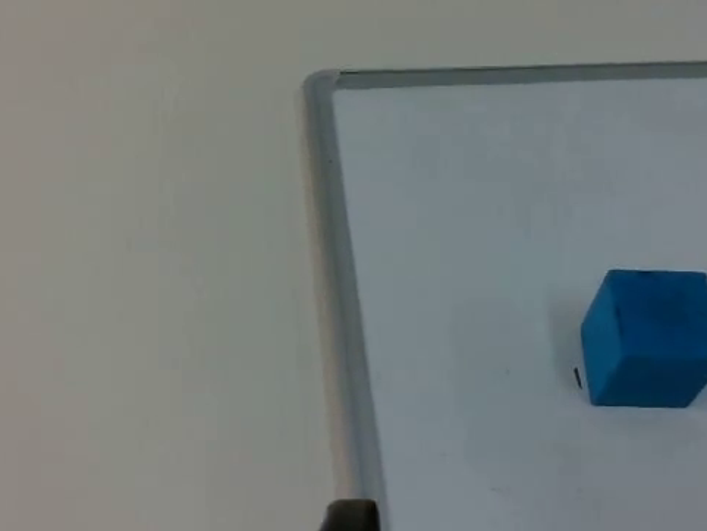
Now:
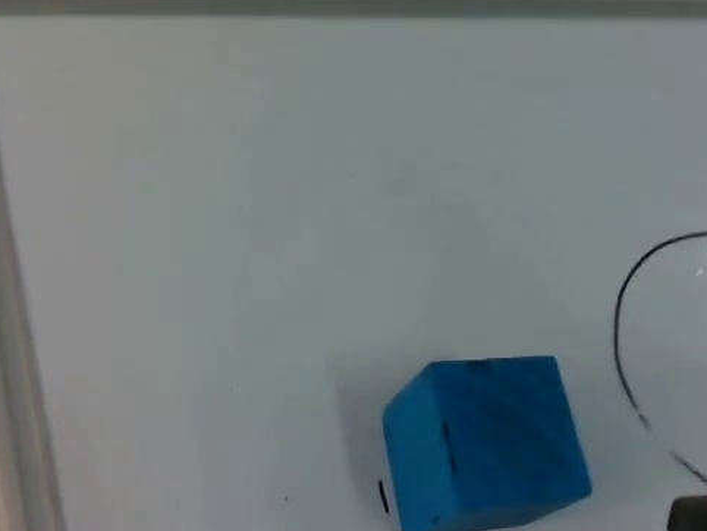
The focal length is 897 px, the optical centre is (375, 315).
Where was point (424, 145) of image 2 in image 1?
[626, 163]
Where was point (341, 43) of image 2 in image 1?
[566, 99]
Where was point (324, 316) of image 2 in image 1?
[543, 265]
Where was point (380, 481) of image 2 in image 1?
[576, 368]
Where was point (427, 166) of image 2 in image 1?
[627, 176]
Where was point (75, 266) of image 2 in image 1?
[381, 227]
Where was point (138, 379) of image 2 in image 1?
[416, 292]
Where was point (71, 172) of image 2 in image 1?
[380, 175]
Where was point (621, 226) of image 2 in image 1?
out of view
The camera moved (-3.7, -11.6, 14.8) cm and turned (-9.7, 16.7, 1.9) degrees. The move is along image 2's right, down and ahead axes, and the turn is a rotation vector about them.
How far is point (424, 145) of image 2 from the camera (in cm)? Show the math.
Match in image 1: (626, 163)
Lens distortion: small
Corrected for the turn = (626, 163) rotated by (9.7, -16.7, -1.9) degrees = (355, 4)
Disparity in y = 4 − 145 = -141 px
Pixels from centre = 4 − 315 = -311 px
Depth = (focal length × move down − pixels from centre × move ahead) ÷ disparity = (897 × (-11.6) − (-311) × 14.8) ÷ (-141) = (-10405.2 − (-4602.8)) ÷ (-141) = -5802.4 ÷ (-141) = 41.2 cm
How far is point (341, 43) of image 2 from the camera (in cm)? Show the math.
Match in image 1: (566, 99)
Lens distortion: small
Corrected for the turn = (566, 99) rotated by (9.7, -16.7, -1.9) degrees = (294, -68)
Disparity in y = -68 − 43 = -111 px
Pixels from centre = -68 − 315 = -383 px
Depth = (focal length × move down − pixels from centre × move ahead) ÷ disparity = (897 × (-11.6) − (-383) × 14.8) ÷ (-111) = (-10405.2 − (-5668.4)) ÷ (-111) = -4736.8 ÷ (-111) = 42.7 cm
